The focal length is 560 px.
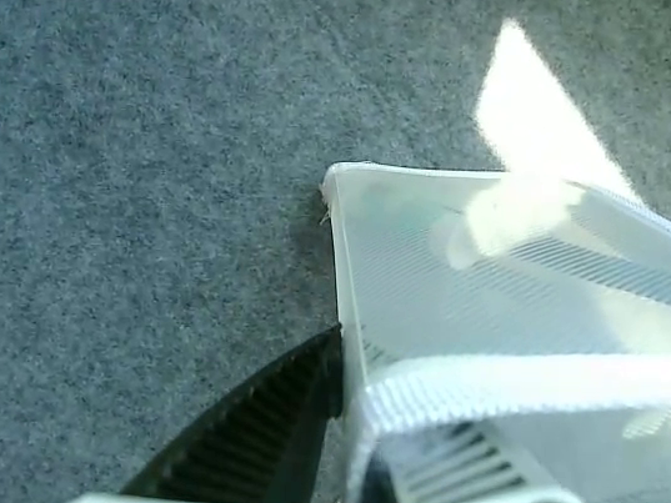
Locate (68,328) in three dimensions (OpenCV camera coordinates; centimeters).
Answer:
(-13.0, 3.8, 28.0)

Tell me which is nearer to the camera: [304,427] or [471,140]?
[304,427]

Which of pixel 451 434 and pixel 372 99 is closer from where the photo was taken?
pixel 451 434

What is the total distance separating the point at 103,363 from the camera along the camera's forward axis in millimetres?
281

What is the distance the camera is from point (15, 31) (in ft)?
0.938

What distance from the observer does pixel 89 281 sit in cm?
28.3

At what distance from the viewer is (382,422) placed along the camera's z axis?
0.093 meters

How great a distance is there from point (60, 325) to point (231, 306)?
8.1cm

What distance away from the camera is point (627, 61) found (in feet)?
1.031

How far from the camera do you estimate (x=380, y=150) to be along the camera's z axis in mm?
300

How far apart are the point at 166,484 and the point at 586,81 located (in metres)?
0.309

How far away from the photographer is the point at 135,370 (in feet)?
0.926

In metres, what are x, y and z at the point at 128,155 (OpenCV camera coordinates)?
(-0.103, -0.048, 0.288)

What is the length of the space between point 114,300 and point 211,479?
213 millimetres

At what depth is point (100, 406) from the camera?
0.280 meters

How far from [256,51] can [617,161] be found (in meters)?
0.206

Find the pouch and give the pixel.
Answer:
[524, 287]
